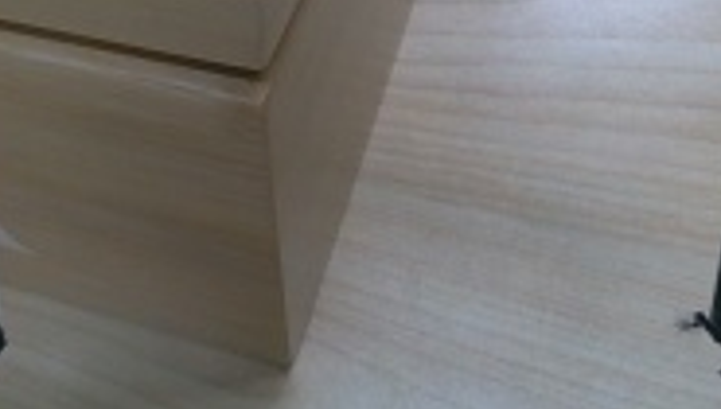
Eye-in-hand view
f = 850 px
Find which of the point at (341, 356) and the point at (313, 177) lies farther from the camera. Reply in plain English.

It's the point at (341, 356).

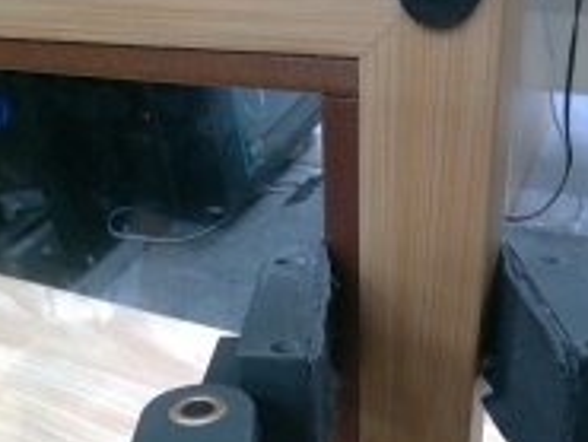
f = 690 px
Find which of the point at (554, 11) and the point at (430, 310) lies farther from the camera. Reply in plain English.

It's the point at (554, 11).

